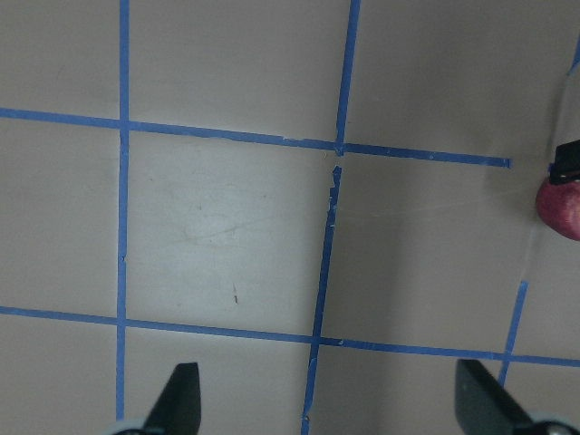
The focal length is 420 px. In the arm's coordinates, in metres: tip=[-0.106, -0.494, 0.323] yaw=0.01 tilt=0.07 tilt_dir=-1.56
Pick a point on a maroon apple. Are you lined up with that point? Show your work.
Maroon apple: at (556, 199)
Going straight down, the gripper lands at: (305, 216)
Error right in the picture ≈ 0.262 m
Error up in the picture ≈ 0.021 m
Picture right, in the arm's axes = (cos(yaw), sin(yaw)) = (cos(0.01), sin(0.01)) = (1.000, 0.010)
Picture up, in the arm's axes = (-sin(yaw), cos(yaw)) = (-0.010, 1.000)
Move = error right · picture right + error up · picture up = 0.262 · (1.000, 0.010) + 0.021 · (-0.010, 1.000) = (0.262, 0.024) m
Target = tip + move = (-0.106, -0.494) + (0.262, 0.024) = (0.156, -0.470) m
Distance to move = √(0.262² + 0.024²) = 0.263 m
Lined up (within 0.02 m)? 0.263 ≥ 0.02, so no
